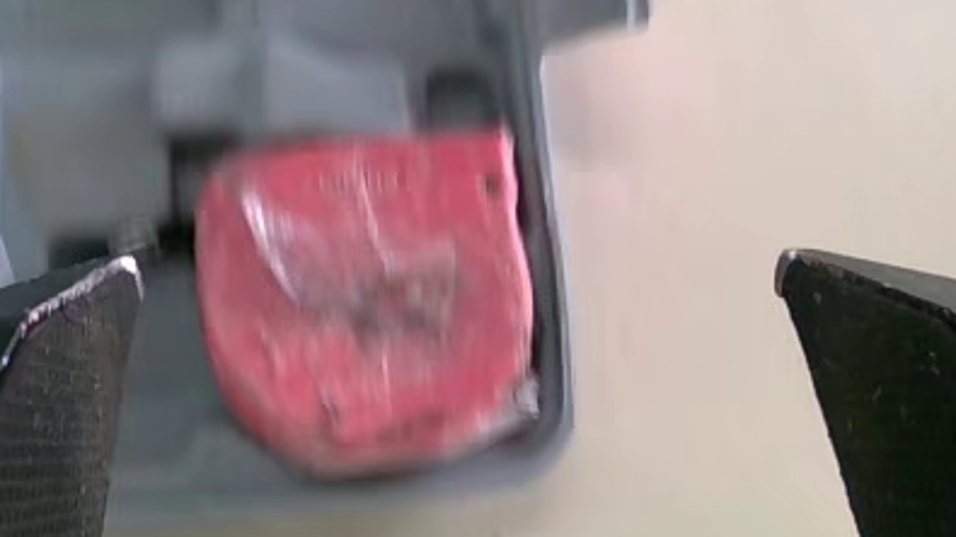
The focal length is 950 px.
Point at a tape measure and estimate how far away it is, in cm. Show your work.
Location: (366, 289)
Edges: (344, 136), (387, 470)
Size in the image = √((387 - 344)² + (470 - 136)²) = 337 px
Real size ≈ 5.8 cm
Distance from the camera = focal length × real size / size in the image = 950 × 5.8 / 337 = 16.4 cm
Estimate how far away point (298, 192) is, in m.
0.16
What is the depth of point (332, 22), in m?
0.19
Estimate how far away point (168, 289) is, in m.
0.17
